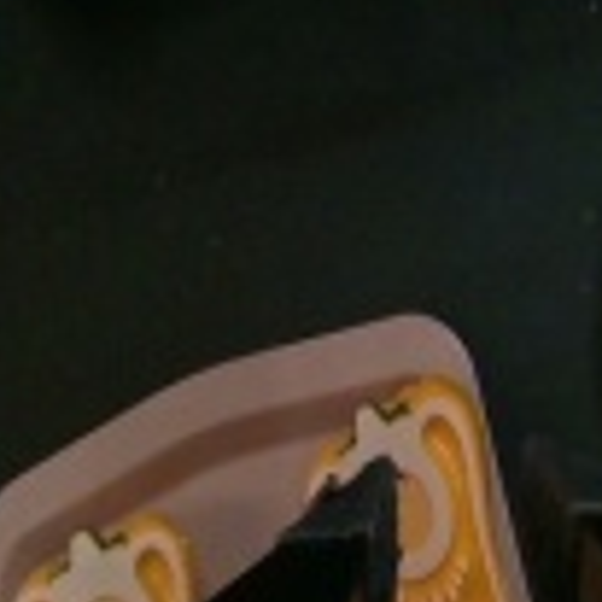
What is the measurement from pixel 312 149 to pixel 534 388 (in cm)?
8.7

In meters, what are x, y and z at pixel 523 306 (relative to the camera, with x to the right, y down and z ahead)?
(0.063, 0.001, 0.256)

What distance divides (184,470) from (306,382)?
4.2 cm

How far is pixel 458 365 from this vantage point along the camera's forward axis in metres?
0.248

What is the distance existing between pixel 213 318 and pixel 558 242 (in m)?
0.103

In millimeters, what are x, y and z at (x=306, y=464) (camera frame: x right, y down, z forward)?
(2, 35, 262)

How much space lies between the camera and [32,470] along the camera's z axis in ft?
0.908

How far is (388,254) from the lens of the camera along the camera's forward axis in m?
0.270

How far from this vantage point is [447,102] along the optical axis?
275 millimetres

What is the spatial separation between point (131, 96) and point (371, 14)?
0.079 meters

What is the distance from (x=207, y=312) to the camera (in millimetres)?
282

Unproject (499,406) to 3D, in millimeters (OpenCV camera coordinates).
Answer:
(56, 22, 252)

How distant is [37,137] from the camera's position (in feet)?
1.018

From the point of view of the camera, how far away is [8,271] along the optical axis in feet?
0.994

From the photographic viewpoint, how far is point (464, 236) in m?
0.265

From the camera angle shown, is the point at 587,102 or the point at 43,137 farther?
the point at 43,137

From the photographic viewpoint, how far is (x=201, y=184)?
0.291 metres

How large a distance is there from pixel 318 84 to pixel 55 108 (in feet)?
0.286

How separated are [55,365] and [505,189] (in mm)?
142
